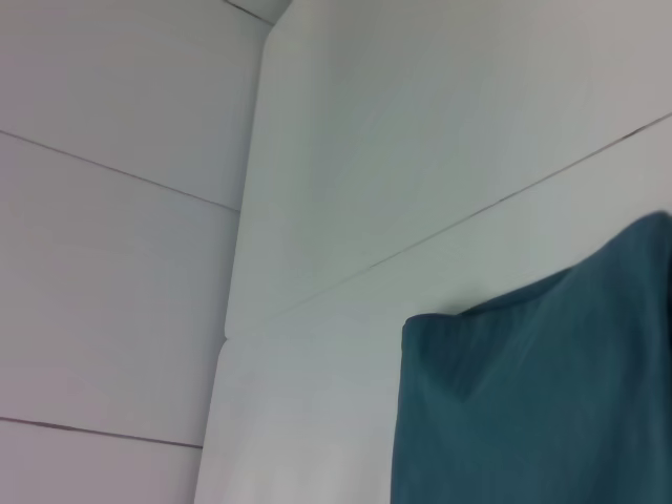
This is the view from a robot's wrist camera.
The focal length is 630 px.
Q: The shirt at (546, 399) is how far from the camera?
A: 0.405m.
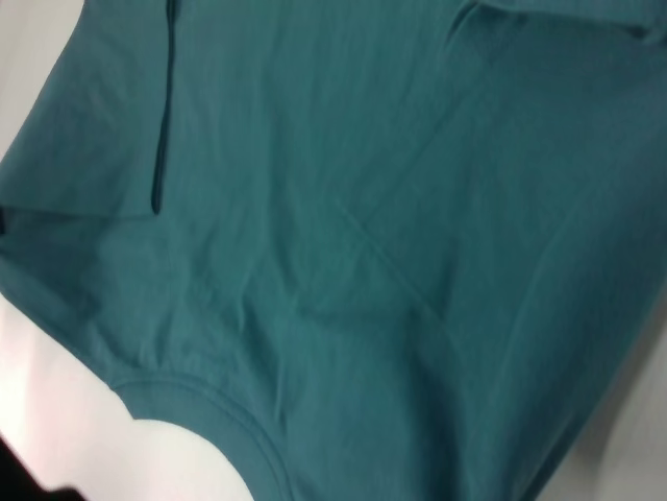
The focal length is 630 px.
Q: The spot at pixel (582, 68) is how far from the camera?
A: 0.225m.
